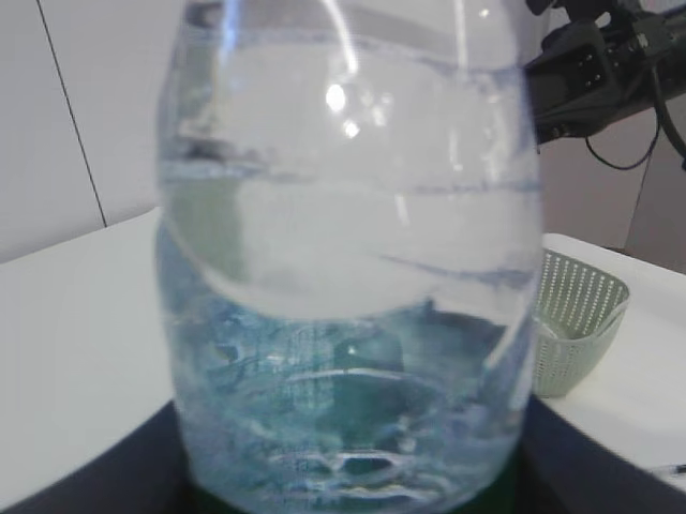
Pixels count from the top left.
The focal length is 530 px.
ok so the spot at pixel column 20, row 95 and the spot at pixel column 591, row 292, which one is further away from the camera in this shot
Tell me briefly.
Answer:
The farther one is the spot at pixel column 20, row 95.
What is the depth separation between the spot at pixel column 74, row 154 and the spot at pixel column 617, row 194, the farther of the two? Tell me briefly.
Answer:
Depth difference is 98.6 cm.
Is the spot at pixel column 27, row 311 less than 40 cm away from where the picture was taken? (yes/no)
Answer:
No
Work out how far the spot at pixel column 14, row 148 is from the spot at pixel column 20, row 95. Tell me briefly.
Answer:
The distance is about 8.1 cm.
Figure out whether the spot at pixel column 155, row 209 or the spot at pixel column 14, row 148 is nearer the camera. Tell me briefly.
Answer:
It looks like the spot at pixel column 14, row 148 is nearer.
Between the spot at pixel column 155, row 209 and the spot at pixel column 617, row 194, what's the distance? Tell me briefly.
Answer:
They're about 157.6 cm apart.
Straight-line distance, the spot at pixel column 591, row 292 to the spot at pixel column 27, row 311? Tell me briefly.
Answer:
The distance is about 75.2 cm.
